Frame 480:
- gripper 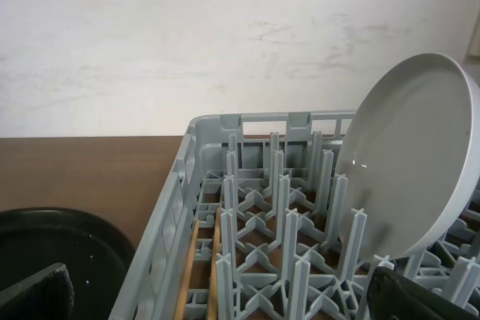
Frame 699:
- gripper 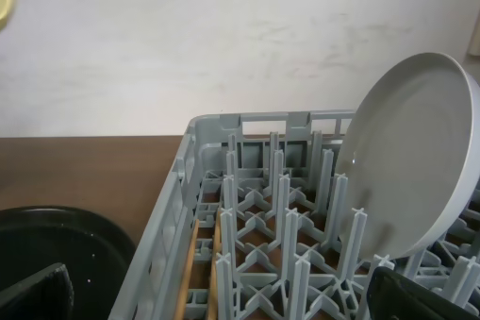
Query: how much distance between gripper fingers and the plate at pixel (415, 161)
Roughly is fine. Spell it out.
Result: Twenty-five centimetres.
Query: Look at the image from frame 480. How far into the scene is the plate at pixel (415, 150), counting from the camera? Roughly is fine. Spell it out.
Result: Twenty-seven centimetres.
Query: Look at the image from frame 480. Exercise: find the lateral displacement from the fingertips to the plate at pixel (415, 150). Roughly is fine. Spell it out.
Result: Right: eighteen centimetres.
